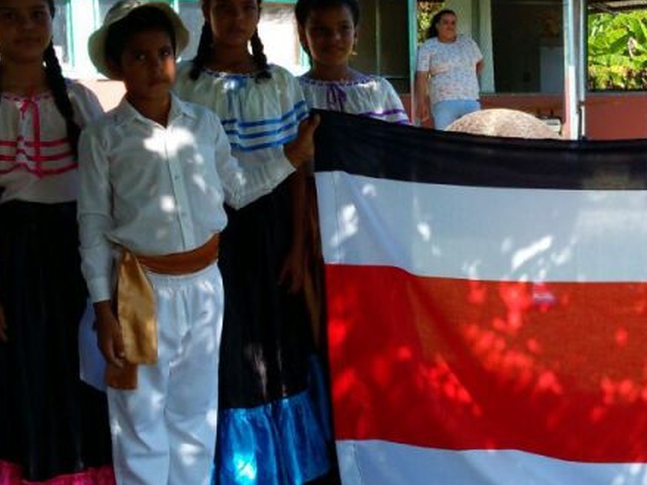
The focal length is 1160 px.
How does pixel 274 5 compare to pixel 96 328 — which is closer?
pixel 96 328

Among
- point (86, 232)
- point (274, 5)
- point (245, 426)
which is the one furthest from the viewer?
point (274, 5)

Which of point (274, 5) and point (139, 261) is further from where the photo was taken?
point (274, 5)

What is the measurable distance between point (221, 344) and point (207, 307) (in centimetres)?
39

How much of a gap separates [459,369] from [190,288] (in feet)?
2.94

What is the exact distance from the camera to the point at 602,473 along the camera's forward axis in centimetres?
360

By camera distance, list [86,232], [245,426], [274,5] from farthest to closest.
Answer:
[274,5] > [245,426] > [86,232]

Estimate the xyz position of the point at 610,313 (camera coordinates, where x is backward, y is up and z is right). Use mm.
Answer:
(-3595, -223, 902)

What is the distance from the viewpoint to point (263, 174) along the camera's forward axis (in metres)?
3.57

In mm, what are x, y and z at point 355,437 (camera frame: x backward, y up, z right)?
(-3734, -620, 106)

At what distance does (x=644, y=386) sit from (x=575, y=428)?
0.25 metres

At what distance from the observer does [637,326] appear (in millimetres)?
3579

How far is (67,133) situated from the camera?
337 centimetres

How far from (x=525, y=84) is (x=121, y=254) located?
17369 mm

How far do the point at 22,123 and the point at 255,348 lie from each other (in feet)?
3.36

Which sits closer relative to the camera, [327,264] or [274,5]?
[327,264]

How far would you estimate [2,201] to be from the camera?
3.37 meters

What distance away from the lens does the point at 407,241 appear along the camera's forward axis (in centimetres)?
366

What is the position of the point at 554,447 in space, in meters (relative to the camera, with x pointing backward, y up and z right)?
(-3.61, -0.64, 0.73)

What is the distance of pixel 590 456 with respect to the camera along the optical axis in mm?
3597

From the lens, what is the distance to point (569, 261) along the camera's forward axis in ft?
11.9

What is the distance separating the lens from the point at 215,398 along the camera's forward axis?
3.47 metres

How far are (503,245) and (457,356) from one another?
38cm
